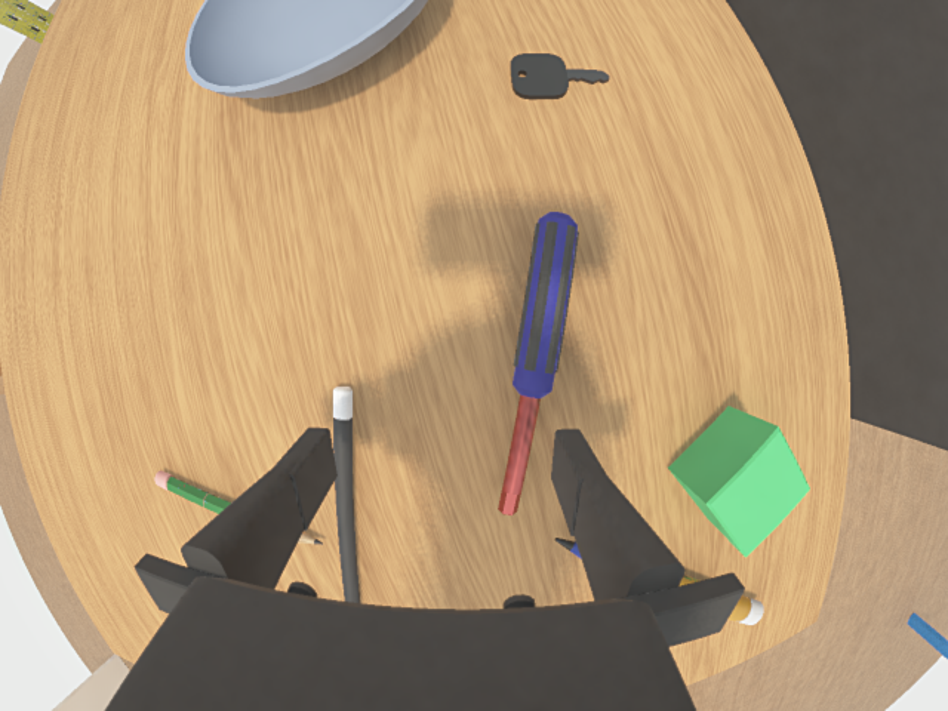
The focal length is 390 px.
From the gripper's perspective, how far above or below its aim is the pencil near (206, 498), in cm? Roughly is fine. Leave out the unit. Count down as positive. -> 5
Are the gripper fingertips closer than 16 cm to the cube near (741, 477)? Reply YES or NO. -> YES
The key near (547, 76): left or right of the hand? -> right
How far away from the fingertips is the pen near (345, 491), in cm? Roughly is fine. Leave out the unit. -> 6
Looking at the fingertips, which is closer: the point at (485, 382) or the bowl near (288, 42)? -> point at (485, 382)
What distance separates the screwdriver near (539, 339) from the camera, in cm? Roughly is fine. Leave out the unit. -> 13
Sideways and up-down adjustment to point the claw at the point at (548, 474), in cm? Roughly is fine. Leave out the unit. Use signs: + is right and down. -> 4, 2
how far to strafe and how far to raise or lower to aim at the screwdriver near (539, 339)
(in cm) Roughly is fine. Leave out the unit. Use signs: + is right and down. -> 3, -3
